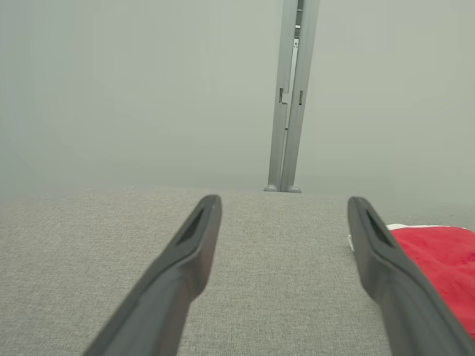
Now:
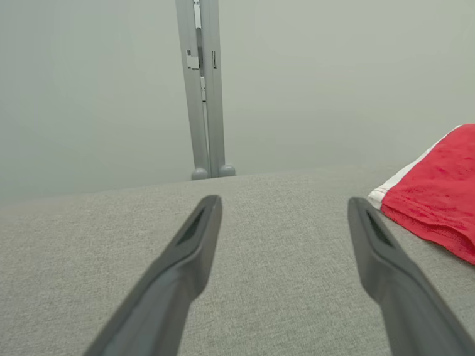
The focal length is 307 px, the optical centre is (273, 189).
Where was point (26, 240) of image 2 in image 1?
[159, 211]
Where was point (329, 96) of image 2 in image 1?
[396, 138]
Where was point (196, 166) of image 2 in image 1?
[269, 183]
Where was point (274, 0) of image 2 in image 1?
[360, 53]
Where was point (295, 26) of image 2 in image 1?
[374, 75]
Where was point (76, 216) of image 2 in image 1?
[190, 201]
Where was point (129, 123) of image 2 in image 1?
[223, 139]
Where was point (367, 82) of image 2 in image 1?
[435, 130]
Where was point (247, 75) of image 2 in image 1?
[326, 112]
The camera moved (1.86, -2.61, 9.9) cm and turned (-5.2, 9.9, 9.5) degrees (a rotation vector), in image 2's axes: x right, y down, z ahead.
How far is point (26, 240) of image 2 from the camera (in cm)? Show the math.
Same point in image 1: (159, 211)
Lens distortion: too large to triangulate
Estimated depth ≈ 29.3 cm
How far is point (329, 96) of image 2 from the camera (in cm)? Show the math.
Same point in image 1: (396, 138)
Lens distortion: small
With the camera's turn undone = (396, 138) rotated by (5.2, -9.9, -9.5) degrees = (328, 97)
Shift in x = 328 - 329 = -1 px, too small to triangulate
Estimated depth ≈ 77.1 cm
